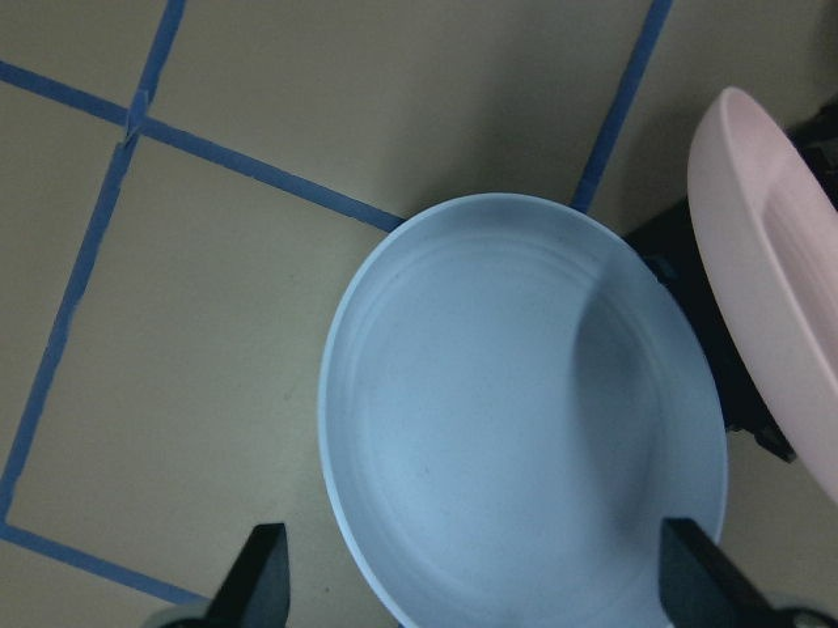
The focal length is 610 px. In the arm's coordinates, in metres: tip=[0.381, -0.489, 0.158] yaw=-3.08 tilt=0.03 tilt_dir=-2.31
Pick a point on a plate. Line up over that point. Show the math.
Plate: pixel (519, 404)
Where the gripper would land: (441, 404)
Error right in the picture ≈ 0.040 m
Error up in the picture ≈ -0.001 m
Picture right, in the arm's axes = (cos(yaw), sin(yaw)) = (cos(-3.08), sin(-3.08)) = (-0.998, -0.062)
Picture up, in the arm's axes = (-sin(yaw), cos(yaw)) = (0.062, -0.998)
Move = error right × picture right + error up × picture up = 0.040 × (-0.998, -0.062) + (-0.001) × (0.062, -0.998) = (-0.040, -0.001) m
New position = tip + move = (0.381, -0.489) + (-0.040, -0.001) = (0.341, -0.490) m
Distance to move = √((-0.040)² + (-0.001)²) = 0.040 m
Lined up before the move (within 0.02 m)? 0.040 ≥ 0.02, so no
